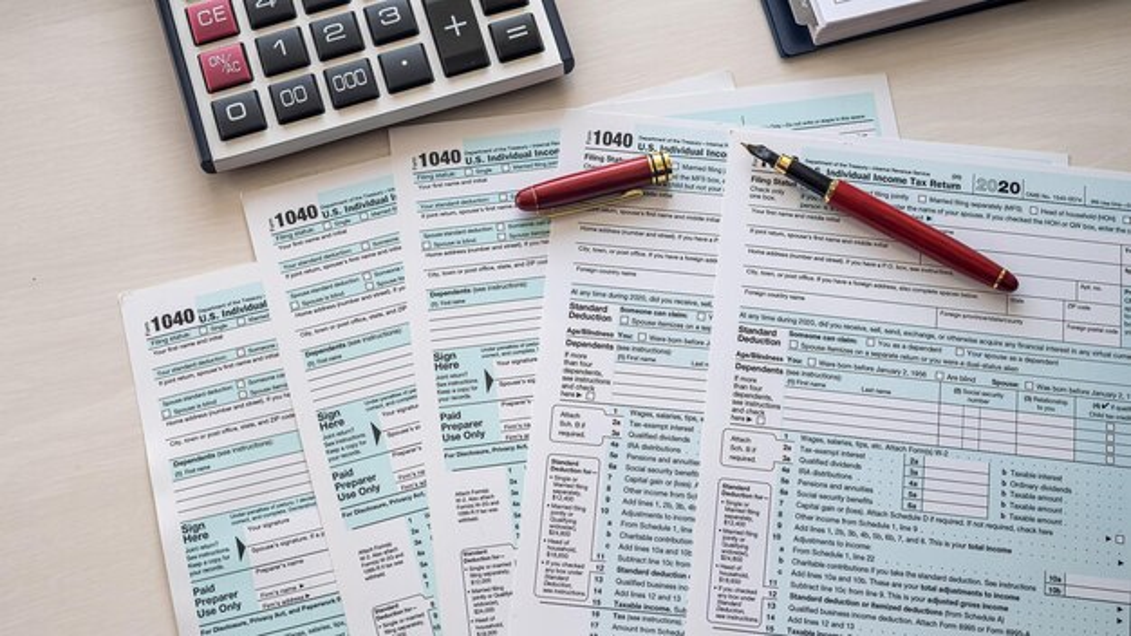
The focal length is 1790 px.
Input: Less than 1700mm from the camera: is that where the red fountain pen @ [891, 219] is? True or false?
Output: true
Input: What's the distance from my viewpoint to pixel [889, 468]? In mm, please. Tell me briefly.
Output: 729mm, roughly.
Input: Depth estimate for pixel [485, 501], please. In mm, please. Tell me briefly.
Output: It's roughly 733mm from the lens.
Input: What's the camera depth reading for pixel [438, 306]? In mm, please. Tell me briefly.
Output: 745mm.
